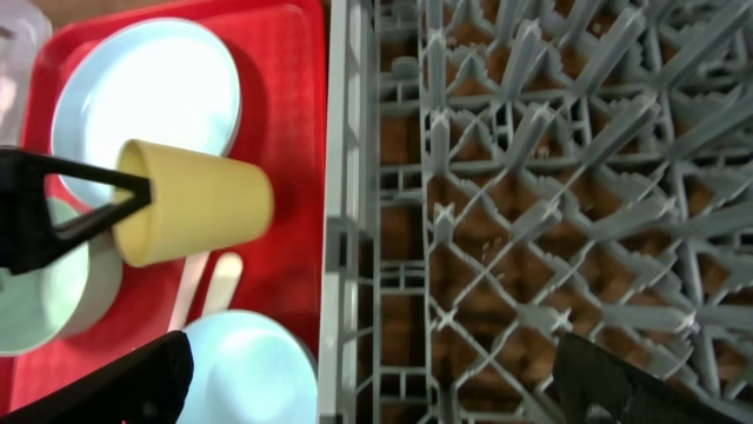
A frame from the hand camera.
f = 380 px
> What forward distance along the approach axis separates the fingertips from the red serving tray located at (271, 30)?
12.3 inches
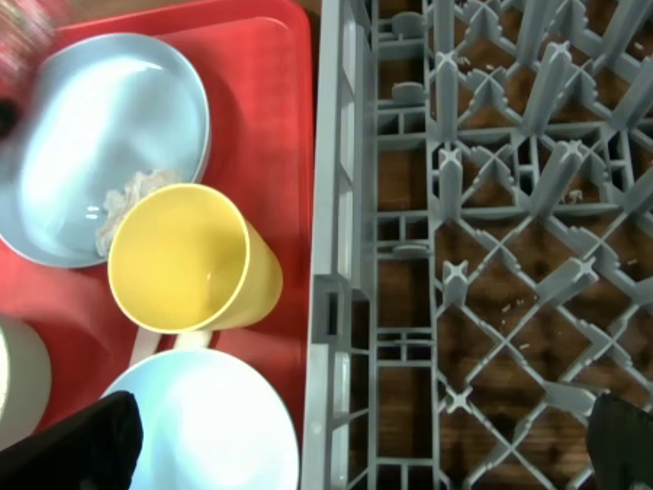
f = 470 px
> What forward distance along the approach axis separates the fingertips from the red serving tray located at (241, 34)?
12.8 inches
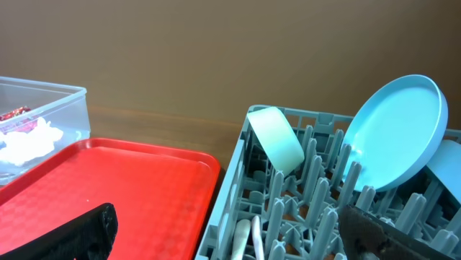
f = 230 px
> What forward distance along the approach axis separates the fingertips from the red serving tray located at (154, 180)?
9.8 inches
